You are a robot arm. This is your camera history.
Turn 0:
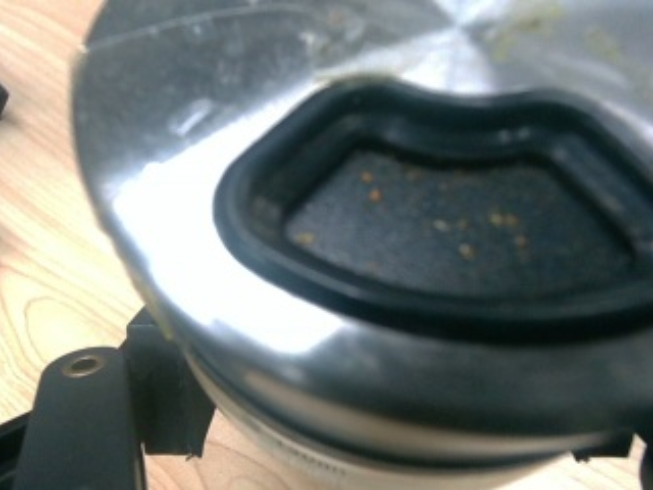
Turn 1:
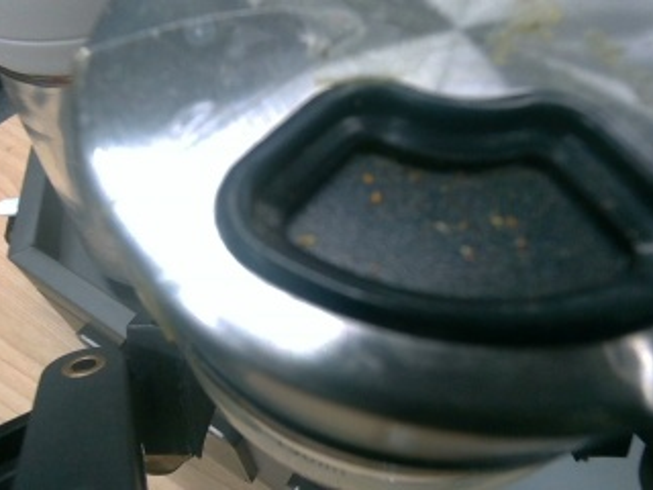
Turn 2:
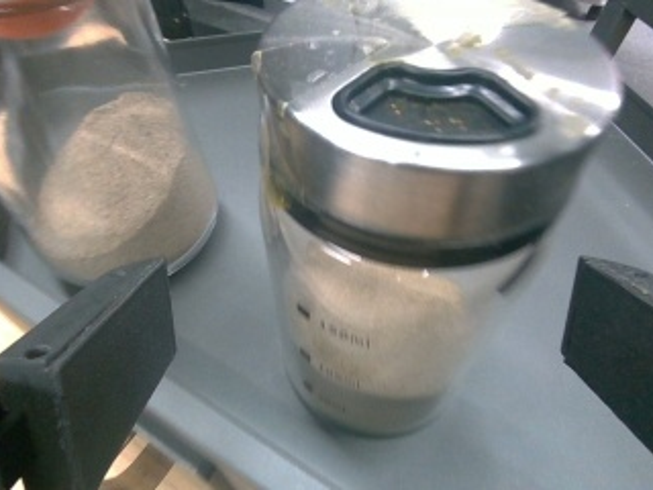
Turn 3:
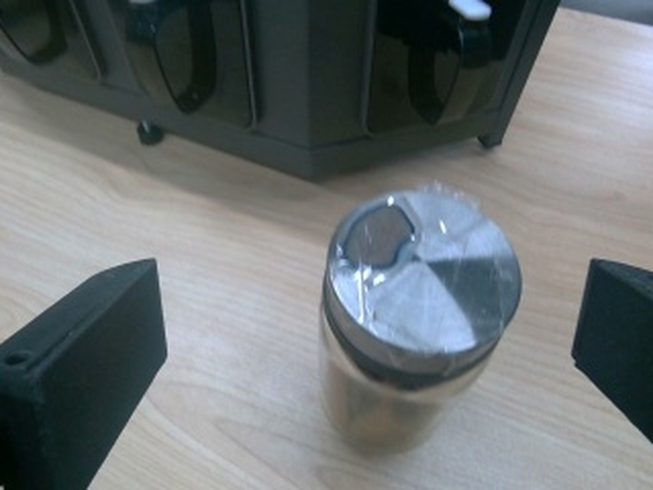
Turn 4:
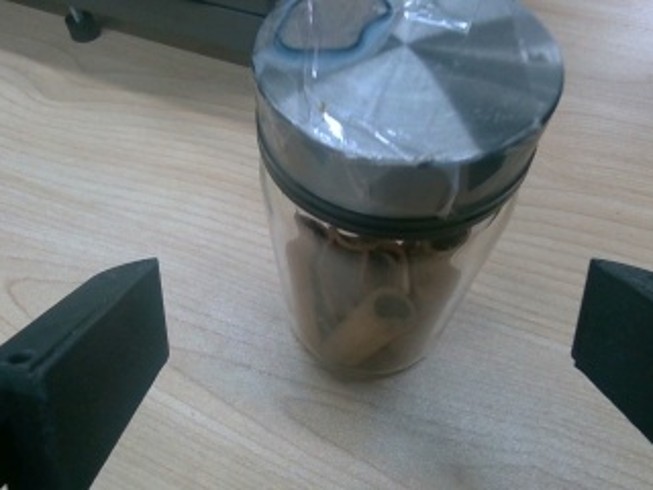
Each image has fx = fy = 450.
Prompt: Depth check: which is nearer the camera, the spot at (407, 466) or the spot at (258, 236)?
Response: spot at (407, 466)

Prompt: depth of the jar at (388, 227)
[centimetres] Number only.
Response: 7

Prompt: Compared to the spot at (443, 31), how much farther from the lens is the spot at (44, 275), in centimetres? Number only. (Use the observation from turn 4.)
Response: 9

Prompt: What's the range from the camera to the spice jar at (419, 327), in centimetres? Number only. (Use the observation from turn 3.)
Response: 10

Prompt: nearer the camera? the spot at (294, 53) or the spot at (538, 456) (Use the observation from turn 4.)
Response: spot at (294, 53)

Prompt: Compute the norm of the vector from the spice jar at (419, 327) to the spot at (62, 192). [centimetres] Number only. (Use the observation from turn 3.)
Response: 24

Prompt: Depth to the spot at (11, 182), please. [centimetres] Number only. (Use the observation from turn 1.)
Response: 37

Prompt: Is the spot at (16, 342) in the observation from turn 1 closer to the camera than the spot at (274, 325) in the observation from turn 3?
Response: No.

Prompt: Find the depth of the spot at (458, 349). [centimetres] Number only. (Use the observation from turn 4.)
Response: 15

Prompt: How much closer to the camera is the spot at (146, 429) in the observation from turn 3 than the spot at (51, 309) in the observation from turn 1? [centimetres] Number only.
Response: 12

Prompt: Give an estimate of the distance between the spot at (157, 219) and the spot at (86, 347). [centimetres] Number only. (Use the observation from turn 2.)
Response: 8

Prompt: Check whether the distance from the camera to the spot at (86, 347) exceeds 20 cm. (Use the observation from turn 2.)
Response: No.

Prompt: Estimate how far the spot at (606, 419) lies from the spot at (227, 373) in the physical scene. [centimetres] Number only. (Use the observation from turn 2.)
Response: 12

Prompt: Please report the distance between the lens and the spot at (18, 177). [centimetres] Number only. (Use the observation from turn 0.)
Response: 21

